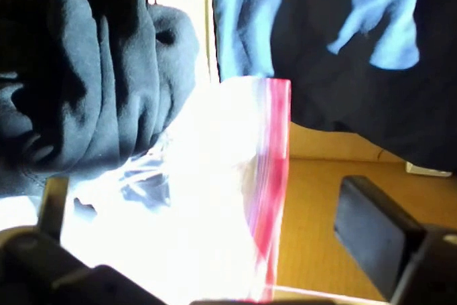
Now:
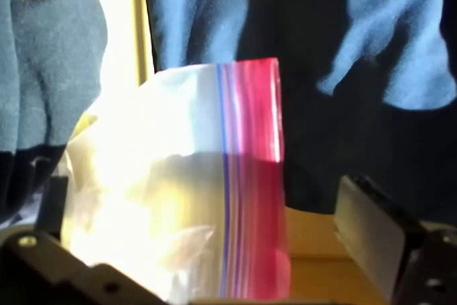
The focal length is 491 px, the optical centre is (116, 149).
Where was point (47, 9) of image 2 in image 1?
[175, 50]
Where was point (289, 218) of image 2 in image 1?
[301, 132]
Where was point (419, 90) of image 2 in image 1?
[394, 56]
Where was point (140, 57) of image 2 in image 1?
[205, 29]
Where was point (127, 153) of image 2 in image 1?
[212, 121]
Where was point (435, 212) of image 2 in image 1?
[397, 134]
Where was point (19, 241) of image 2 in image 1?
on the gripper
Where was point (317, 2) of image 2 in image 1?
out of view
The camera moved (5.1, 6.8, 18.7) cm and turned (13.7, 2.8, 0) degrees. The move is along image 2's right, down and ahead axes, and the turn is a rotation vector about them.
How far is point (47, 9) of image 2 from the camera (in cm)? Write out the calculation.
Match in image 1: (175, 50)
Lens distortion: small
Without the rotation = (175, 50) rotated by (-13.7, -2.8, 0) degrees = (150, 169)
Shift in y = 169 - 9 = 160 px
Pixels from centre = 169 - 149 = 20 px
Depth = (focal length * move down - pixels from centre * move ahead) / shift = (491 * 6.8 - 20 * 18.7) / 160 = (3338.8 - 374) / 160 = 2964.8 / 160 = 18.5 cm
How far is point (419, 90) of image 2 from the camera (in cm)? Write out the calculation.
Match in image 1: (394, 56)
Lens distortion: small
Without the rotation = (394, 56) rotated by (-13.7, -2.8, 0) degrees = (359, 175)
Shift in y = 175 - 90 = 85 px
Pixels from centre = 175 - 149 = 26 px
Depth = (focal length * move down - pixels from centre * move ahead) / shift = (491 * 6.8 - 26 * 18.7) / 85 = (3338.8 - 486.2) / 85 = 2852.6 / 85 = 33.6 cm
